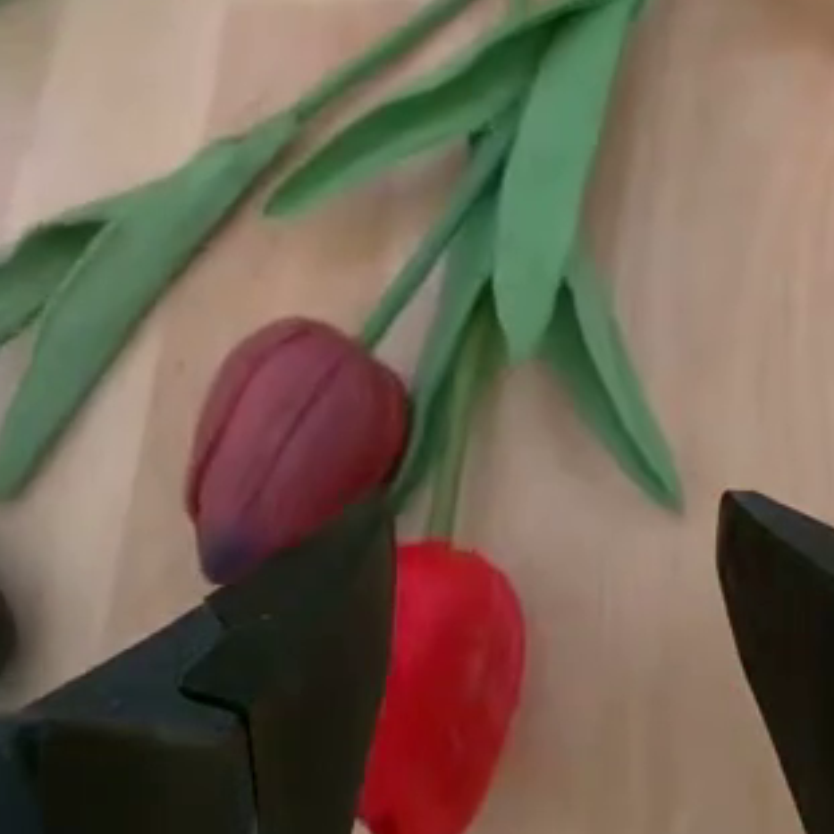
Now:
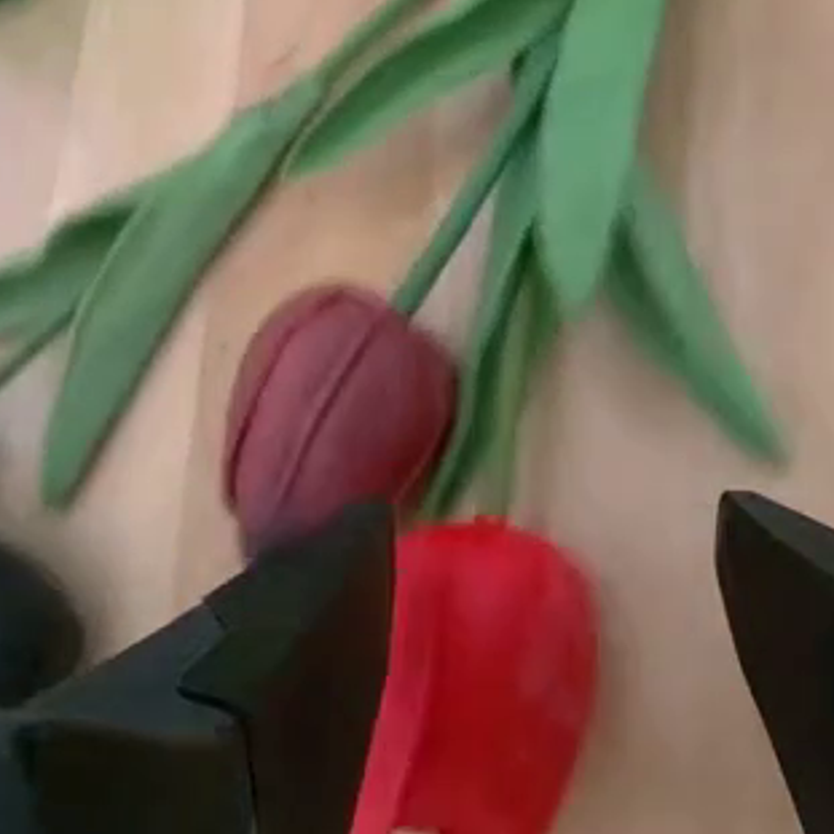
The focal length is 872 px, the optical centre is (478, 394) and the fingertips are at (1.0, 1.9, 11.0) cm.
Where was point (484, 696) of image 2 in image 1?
[425, 699]
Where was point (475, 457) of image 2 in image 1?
[418, 482]
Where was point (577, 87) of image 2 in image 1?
[530, 165]
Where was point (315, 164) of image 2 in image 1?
[292, 205]
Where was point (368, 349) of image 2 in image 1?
[335, 377]
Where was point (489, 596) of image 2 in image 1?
[433, 608]
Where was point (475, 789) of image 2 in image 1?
[418, 784]
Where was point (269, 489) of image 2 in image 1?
[233, 498]
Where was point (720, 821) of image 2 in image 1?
[610, 817]
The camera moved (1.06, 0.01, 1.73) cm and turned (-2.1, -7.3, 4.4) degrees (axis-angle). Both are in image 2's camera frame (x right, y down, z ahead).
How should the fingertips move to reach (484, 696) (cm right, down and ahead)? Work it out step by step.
Same point in image 1: (425, 699)
Lens distortion: small
Without the rotation = (425, 699) rotated by (2.1, 7.3, -4.4) degrees = (558, 663)
Disparity in x = 558 - 484 = 74 px
Pixels from centre = 558 - 478 = 80 px
Depth = (focal length * move right - pixels from centre * move ahead) / disparity = (872 * 1.06 - 80 * 1.73) / 74 = (924.32 - 138.4) / 74 = 785.92 / 74 = 10.6 cm
Right of the camera = (x - centre x) * depth / focal length = (484 - 478) * 10.6 / 872 = 0.1 cm
Down from the camera = (y - centre y) * depth / focal length = (696 - 394) * 10.6 / 872 = 3.7 cm
From the fingertips = (right, down, depth) - fingertips = (0.1, 3.7, 10.6) - (1.0, 1.9, 11.0) = (-0.9, 1.8, -0.4) cm
Is that point where the fingertips would close? maybe
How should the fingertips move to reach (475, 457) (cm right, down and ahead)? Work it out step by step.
Same point in image 1: (418, 482)
Lens distortion: small
Without the rotation = (418, 482) rotated by (2.1, 7.3, -4.4) degrees = (535, 450)
Disparity in x = 535 - 475 = 60 px
Pixels from centre = 535 - 478 = 57 px
Depth = (focal length * move right - pixels from centre * move ahead) / disparity = (872 * 1.06 - 57 * 1.73) / 60 = (924.32 - 98.61) / 60 = 825.71 / 60 = 13.8 cm
Right of the camera = (x - centre x) * depth / focal length = (475 - 478) * 13.8 / 872 = 0.0 cm
Down from the camera = (y - centre y) * depth / focal length = (457 - 394) * 13.8 / 872 = 1.0 cm
From the fingertips = (right, down, depth) - fingertips = (0.0, 1.0, 13.8) - (1.0, 1.9, 11.0) = (-1.0, -0.9, 2.8) cm
Is that point where the fingertips would close? no
